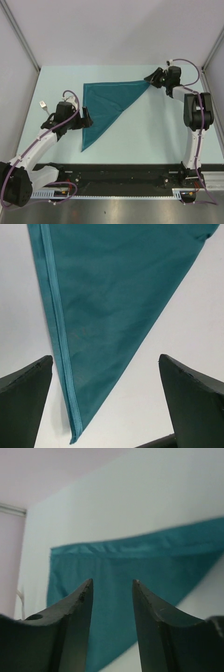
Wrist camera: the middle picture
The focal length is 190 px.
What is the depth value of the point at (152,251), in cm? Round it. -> Approximately 27 centimetres.
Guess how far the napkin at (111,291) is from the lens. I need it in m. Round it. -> Somewhere near 0.25 metres.
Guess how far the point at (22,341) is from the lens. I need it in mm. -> Estimated at 216 millimetres.
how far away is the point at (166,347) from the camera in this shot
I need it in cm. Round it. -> It's about 30 centimetres away.
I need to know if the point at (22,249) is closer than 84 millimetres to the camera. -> No.
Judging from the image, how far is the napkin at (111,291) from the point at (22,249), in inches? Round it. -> Best guess: 4 inches.
